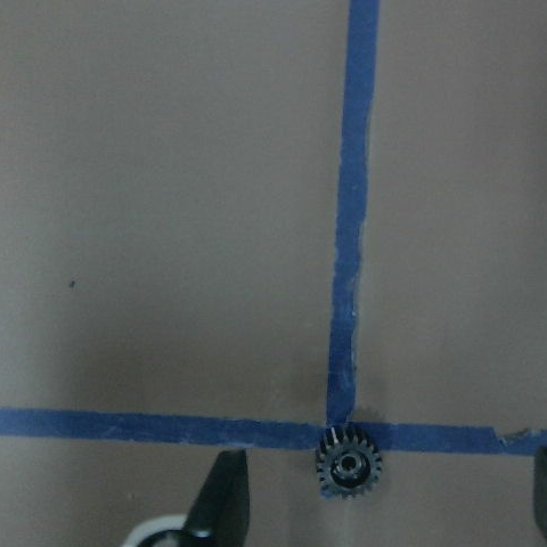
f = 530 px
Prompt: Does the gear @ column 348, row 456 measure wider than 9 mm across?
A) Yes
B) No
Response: A) Yes

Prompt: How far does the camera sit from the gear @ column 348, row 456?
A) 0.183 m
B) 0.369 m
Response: A) 0.183 m

